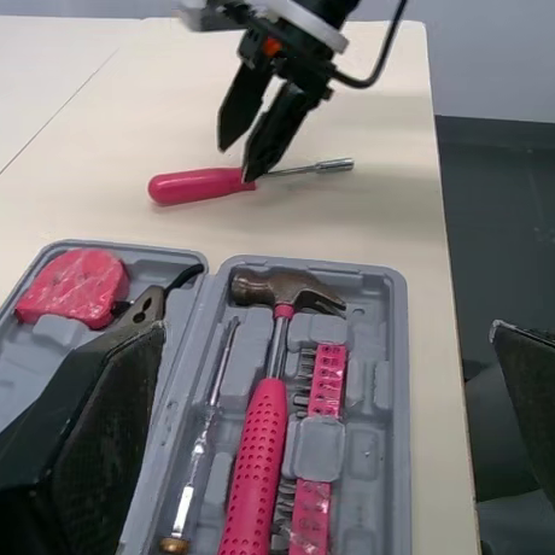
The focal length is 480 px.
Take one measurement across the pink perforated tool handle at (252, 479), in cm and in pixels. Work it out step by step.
Actual span: about 2.1 cm
Endpoints: (233, 477), (276, 482)
Apparent span = sqrt((276 - 233)^2 + (482 - 477)^2) = 43 px
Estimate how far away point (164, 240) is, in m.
0.350
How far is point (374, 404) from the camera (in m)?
0.244
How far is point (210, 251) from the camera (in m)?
0.341
